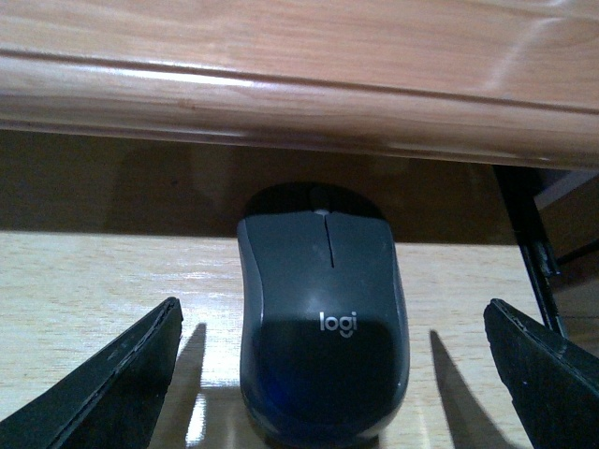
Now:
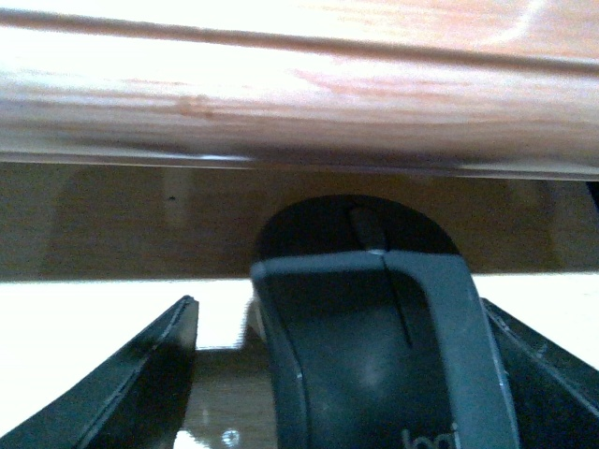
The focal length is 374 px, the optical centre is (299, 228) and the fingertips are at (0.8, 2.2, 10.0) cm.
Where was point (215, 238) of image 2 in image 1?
[219, 211]
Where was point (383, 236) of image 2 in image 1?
[328, 204]
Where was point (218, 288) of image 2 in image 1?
[219, 243]
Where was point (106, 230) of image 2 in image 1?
[149, 202]
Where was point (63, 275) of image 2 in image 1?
[119, 230]
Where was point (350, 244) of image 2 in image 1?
[304, 207]
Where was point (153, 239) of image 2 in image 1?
[180, 211]
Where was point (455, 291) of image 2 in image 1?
[373, 240]
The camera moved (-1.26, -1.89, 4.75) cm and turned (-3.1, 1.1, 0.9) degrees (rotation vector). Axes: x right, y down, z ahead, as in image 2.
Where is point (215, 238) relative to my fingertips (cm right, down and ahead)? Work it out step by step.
Match in image 1: (219, 211)
Lens distortion: small
With the camera's turn undone = (219, 211) rotated by (3.1, -1.1, -0.9) degrees = (211, 192)
Disparity in y = 192 - 238 = -46 px
Pixels from centre = 192 - 228 = -36 px
Depth = (focal length × move down - pixels from centre × move ahead) / disparity = (374 × (-1.89) - (-36) × 4.75) / (-46) = (-706.86 - (-171)) / (-46) = -535.86 / (-46) = 11.6 cm
Right of the camera = (x - centre x) × depth / focal length = (215 - 299) × 11.6 / 374 = -2.6 cm
Down from the camera = (y - centre y) × depth / focal length = (238 - 228) × 11.6 / 374 = 0.3 cm
From the fingertips = (right, down, depth) - fingertips = (-2.6, 0.3, 11.6) - (0.8, 2.2, 10.0) = (-3.4, -1.9, 1.6) cm
Is that point where the fingertips would close? no
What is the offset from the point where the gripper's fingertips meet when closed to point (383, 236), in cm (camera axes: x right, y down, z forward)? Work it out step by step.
Match in image 1: (328, 204)
Lens distortion: small
With the camera's turn undone = (328, 204) rotated by (3.1, -1.1, -0.9) degrees = (320, 183)
Disparity in x = 320 - 383 = -63 px
Pixels from centre = 320 - 299 = 21 px
Depth = (focal length × move right - pixels from centre × move ahead) / disparity = (374 × (-1.26) - 21 × 4.75) / (-63) = (-471.24 - 99.75) / (-63) = -570.99 / (-63) = 9.1 cm
Right of the camera = (x - centre x) × depth / focal length = (383 - 299) × 9.1 / 374 = 2.0 cm
Down from the camera = (y - centre y) × depth / focal length = (236 - 228) × 9.1 / 374 = 0.2 cm
From the fingertips = (right, down, depth) - fingertips = (2.0, 0.2, 9.1) - (0.8, 2.2, 10.0) = (1.2, -2.0, -0.9) cm
Is that point where the fingertips would close? no
